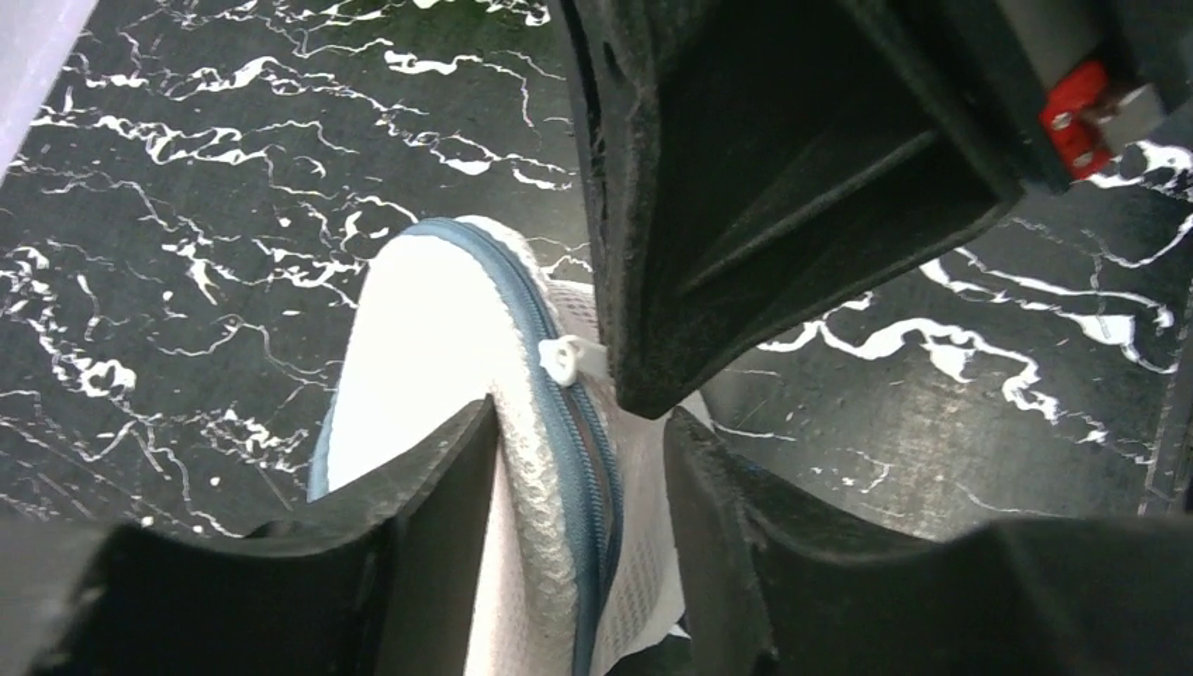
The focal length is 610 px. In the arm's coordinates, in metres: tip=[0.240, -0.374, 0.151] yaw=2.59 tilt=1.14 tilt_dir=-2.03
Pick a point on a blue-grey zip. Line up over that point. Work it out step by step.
Blue-grey zip: pixel (590, 479)
Where the gripper would land: (577, 420)
Gap right in the image ≈ 0.007 m
Gap up in the image ≈ -0.015 m
Image right, in the arm's axes = (cos(yaw), sin(yaw)) = (cos(2.59), sin(2.59)) = (-0.852, 0.524)
Image up, in the arm's axes = (-sin(yaw), cos(yaw)) = (-0.524, -0.852)
Move = gap right × image right + gap up × image up = 0.007 × (-0.852, 0.524) + (-0.015) × (-0.524, -0.852) = (0.002, 0.016) m
New position = tip + move = (0.240, -0.374) + (0.002, 0.016) = (0.242, -0.358) m
Length of the move = √(0.002² + 0.016²) = 0.016 m
Already lined up (within 0.02 m)? 0.016 < 0.02, so yes
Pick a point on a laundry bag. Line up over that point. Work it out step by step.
Laundry bag: pixel (474, 330)
Where the gripper would land: (577, 420)
Gap right in the image ≈ -0.026 m
Gap up in the image ≈ 0.023 m
Image right, in the arm's axes = (cos(yaw), sin(yaw)) = (cos(2.59), sin(2.59)) = (-0.852, 0.524)
Image up, in the arm's axes = (-sin(yaw), cos(yaw)) = (-0.524, -0.852)
Move = gap right × image right + gap up × image up = -0.026 × (-0.852, 0.524) + 0.023 × (-0.524, -0.852) = (0.010, -0.033) m
New position = tip + move = (0.240, -0.374) + (0.010, -0.033) = (0.250, -0.407) m
Length of the move = √(0.010² + (-0.033)²) = 0.034 m
Already lined up (within 0.02 m)? 0.034 ≥ 0.02, so no
